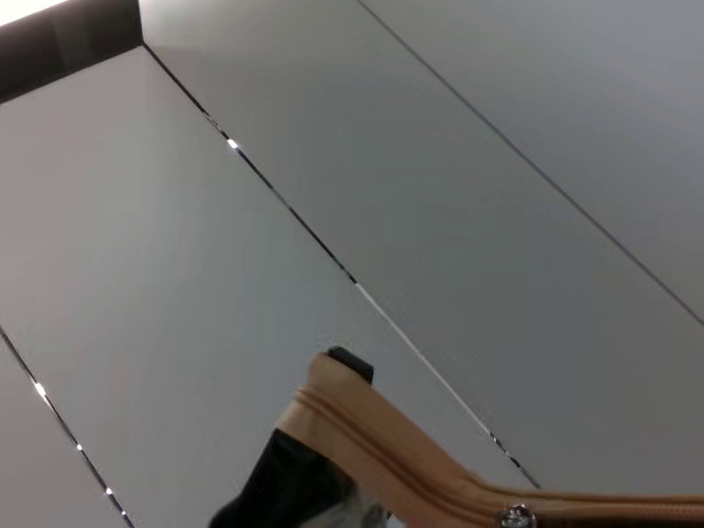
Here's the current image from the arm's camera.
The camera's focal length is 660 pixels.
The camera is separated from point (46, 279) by 86 cm.
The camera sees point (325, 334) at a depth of 87 cm.
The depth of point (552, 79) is 105 cm.
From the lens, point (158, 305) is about 86 cm away.
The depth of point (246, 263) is 90 cm.
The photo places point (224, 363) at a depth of 84 cm.
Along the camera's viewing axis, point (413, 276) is 90 cm out.
